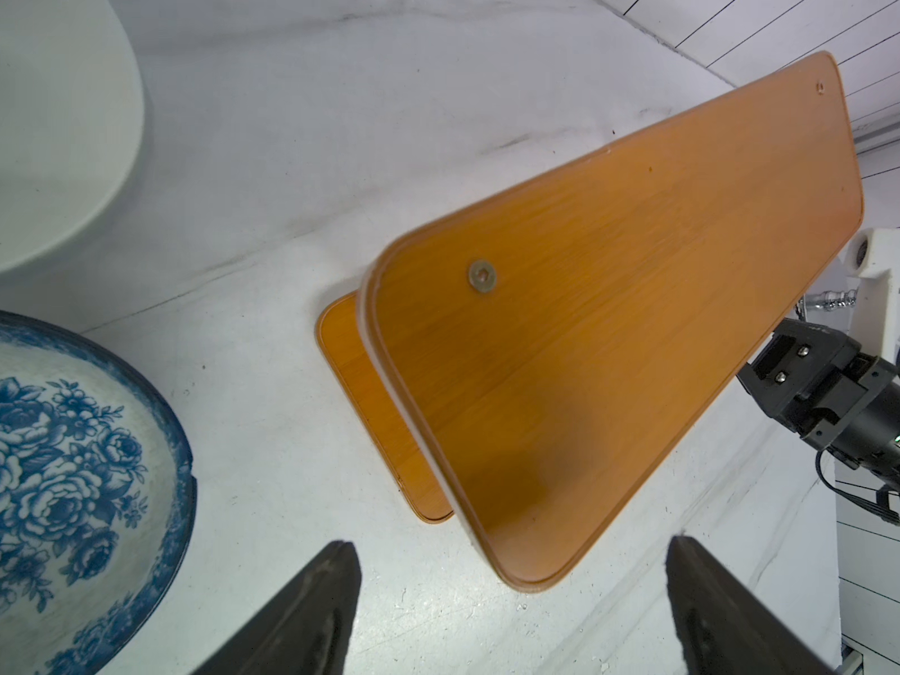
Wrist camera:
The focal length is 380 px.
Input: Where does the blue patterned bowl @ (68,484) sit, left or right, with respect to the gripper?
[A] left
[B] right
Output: A
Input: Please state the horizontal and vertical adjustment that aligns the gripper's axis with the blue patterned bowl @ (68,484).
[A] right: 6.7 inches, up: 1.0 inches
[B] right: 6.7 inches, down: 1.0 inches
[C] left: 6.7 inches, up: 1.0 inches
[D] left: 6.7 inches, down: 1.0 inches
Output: D
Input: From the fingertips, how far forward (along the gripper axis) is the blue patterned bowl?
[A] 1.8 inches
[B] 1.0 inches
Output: A
